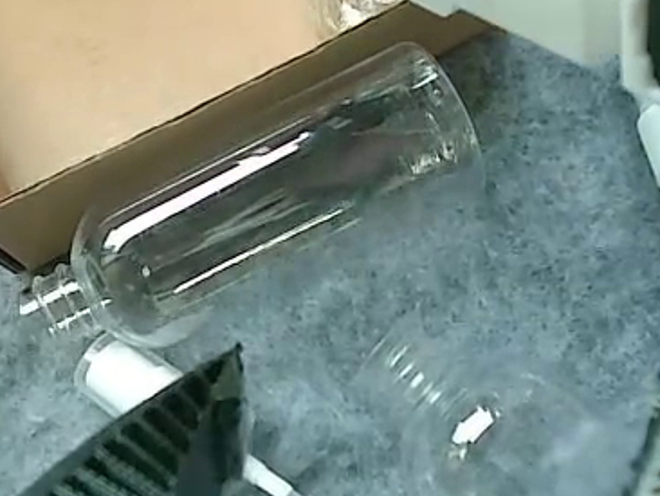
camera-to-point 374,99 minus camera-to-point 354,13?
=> -43 mm
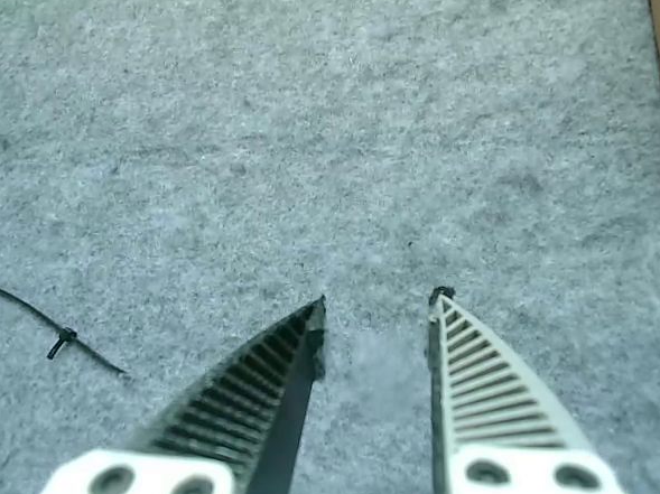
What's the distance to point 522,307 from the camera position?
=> 177 mm
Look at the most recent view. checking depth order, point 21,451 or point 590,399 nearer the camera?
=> point 590,399
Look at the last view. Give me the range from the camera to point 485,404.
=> 93 mm
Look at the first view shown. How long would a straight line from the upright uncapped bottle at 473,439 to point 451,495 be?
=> 14 mm
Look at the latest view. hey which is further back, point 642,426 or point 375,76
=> point 375,76
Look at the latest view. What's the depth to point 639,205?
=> 178 mm
